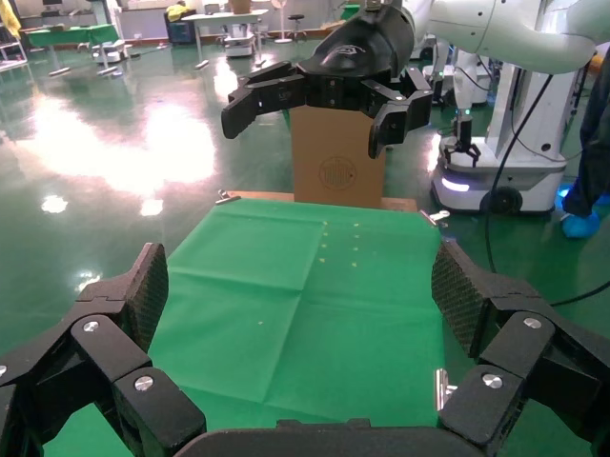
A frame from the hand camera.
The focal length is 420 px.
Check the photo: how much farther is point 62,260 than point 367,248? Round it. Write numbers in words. forty-seven inches
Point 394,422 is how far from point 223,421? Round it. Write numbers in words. ten inches
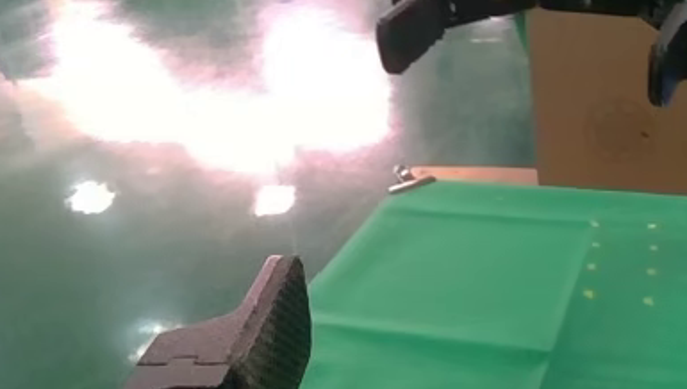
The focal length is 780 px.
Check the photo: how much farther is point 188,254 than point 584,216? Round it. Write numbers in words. sixty-three inches
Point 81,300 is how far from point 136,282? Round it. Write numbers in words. six inches
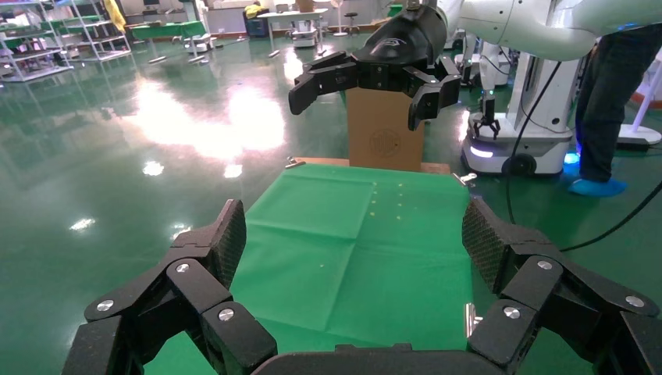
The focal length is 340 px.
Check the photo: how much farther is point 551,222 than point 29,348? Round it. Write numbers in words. seventeen inches
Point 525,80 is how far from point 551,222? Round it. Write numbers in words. thirty-six inches
